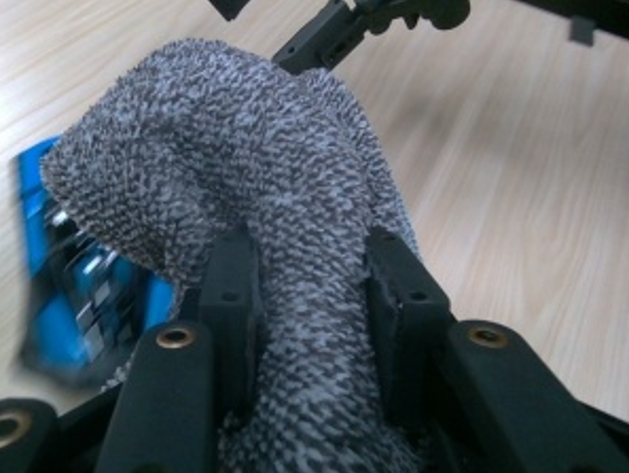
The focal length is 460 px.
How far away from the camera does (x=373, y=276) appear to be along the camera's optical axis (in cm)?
7.7

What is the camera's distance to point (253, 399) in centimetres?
6.9

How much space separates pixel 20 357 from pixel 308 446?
137 millimetres

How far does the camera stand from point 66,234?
0.182m

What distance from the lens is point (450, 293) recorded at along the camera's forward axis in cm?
24.5

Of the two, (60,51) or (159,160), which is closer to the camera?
(159,160)

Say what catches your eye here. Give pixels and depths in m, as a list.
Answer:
- blue toy car [77, 300]: 0.170 m
- pale wooden table [500, 194]: 0.297 m
- bunched grey knitted cloth [257, 181]: 0.082 m

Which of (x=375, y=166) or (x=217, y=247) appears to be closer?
(x=217, y=247)

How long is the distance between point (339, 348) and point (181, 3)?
0.369m

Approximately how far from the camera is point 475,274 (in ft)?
0.839

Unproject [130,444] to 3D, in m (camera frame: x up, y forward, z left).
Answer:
(-0.022, 0.046, 0.019)

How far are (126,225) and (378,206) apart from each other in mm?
50

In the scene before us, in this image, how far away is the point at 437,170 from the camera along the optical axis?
0.299m

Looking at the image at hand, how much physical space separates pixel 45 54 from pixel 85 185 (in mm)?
274

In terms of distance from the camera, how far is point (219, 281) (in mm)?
70

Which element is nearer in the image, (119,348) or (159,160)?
(159,160)

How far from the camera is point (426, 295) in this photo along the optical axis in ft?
0.228

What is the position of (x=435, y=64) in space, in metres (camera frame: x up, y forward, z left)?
(0.134, 0.370, -0.093)
